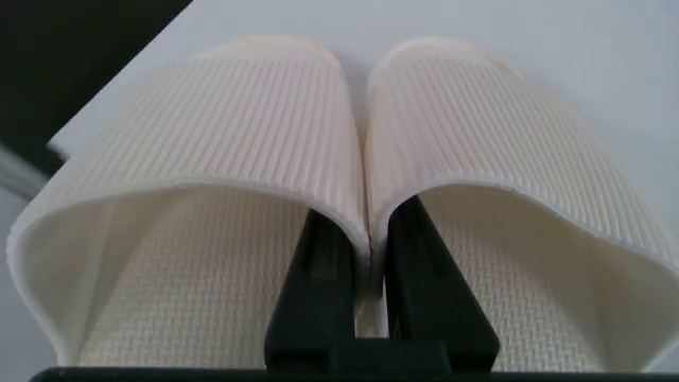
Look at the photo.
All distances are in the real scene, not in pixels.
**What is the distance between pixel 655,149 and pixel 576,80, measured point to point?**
Somewhere around 7.8 cm.

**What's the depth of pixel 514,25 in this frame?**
Around 31.5 cm.

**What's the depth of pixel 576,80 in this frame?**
Roughly 28.3 cm.

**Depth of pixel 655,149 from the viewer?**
Estimated at 24.6 cm.

